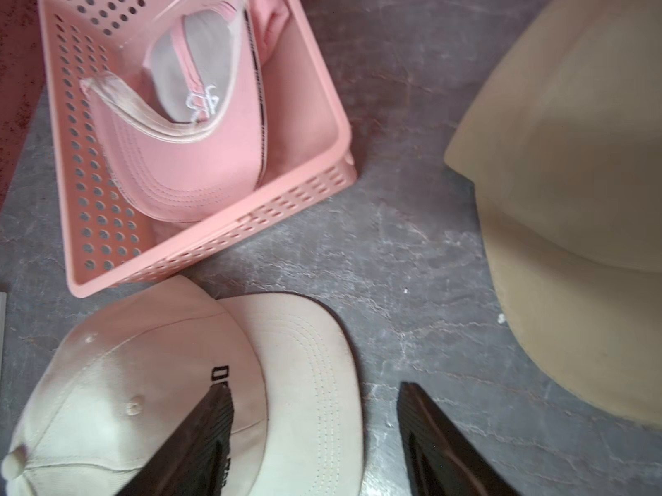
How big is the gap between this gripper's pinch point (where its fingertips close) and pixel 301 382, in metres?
0.144

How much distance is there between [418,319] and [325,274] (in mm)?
83

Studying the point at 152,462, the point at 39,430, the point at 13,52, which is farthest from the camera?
the point at 13,52

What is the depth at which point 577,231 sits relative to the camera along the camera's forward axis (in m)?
0.170

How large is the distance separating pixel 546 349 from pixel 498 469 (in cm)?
8.4

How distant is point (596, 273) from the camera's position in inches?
6.96

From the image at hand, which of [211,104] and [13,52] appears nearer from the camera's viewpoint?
[211,104]

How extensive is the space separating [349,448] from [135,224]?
29.1 centimetres

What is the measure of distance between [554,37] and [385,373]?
0.222m

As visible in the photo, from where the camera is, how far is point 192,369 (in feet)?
0.630

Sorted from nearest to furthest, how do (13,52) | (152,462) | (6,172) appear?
(152,462), (13,52), (6,172)

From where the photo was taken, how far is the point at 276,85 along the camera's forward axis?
0.901ft

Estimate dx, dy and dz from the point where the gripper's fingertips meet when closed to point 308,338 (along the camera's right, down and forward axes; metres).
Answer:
(-0.014, 0.023, 0.141)

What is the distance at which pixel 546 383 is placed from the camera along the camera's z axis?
0.199 metres

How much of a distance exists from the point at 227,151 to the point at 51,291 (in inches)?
12.34

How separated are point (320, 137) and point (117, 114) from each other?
0.198 meters

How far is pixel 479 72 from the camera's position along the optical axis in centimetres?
23.1

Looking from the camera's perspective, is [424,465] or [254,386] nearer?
[424,465]

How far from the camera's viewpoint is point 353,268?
241mm

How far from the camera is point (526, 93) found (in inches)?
6.34

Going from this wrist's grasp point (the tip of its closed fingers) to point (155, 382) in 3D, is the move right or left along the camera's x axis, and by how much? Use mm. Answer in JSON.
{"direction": "left", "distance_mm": 107}

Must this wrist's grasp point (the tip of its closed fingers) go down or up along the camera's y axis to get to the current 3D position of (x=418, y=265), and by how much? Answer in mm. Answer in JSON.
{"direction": "up", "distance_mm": 36}

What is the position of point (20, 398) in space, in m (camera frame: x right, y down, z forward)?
(-0.401, 0.182, 0.333)

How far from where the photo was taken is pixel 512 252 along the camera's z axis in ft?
0.659

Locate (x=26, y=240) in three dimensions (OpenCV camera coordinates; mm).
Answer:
(-436, -10, 366)

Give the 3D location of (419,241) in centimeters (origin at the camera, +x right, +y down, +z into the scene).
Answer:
(7.0, -0.5, 22.9)

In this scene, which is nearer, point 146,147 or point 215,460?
point 215,460
